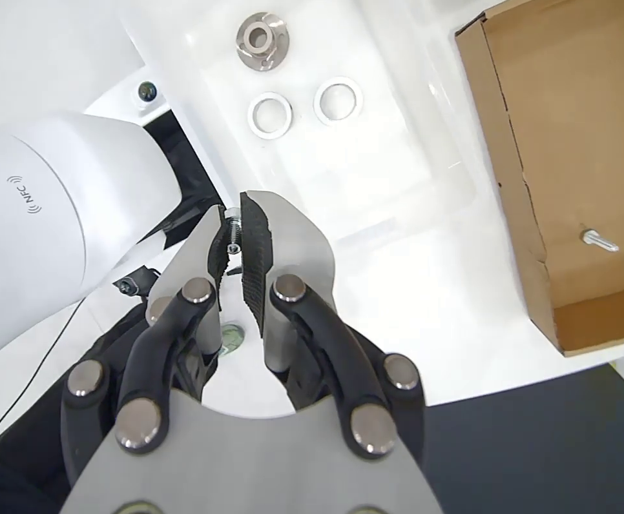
**Question:** What is the distance between the round metal flange at pixel 261,36 and the screw at pixel 232,233, measured point to point? Use centimeters. A rough figure will do. Number only.
**Answer:** 26

**Question:** the surface at 109,53 or the screw at pixel 232,233 nearer to camera
**Answer:** screw at pixel 232,233

**Question:** What's the spatial distance between the surface at 11,198 and the surface at 97,193? Use centimeters. A rough figure will do. Number only.
**Answer:** 8

**Question:** Compute the depth of the round metal flange at pixel 261,36 in camera coordinates. Use centimeters. A rough figure will do. Number only.
**Answer:** 28

**Question:** I want to know how far the surface at 444,328 is from the camera. Use centimeters. A rough figure will do. Number only.
**Answer:** 41

**Question:** depth of the surface at 510,49
Use centimeters. A rough figure will do. Number only.
**Answer:** 28

